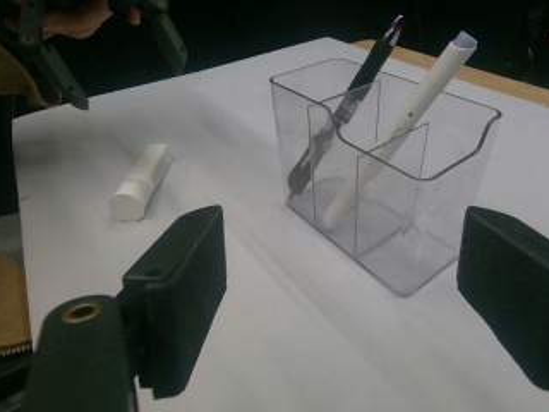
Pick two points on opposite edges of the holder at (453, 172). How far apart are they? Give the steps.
Physical span ≈ 11.4 cm
Opposite edges: (339, 245), (393, 75)
Span in pixels = √((393 - 339)² + (245 - 75)²) = 178 px
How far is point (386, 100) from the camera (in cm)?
24.3
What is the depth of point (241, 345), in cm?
20.5
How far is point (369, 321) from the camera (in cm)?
21.3
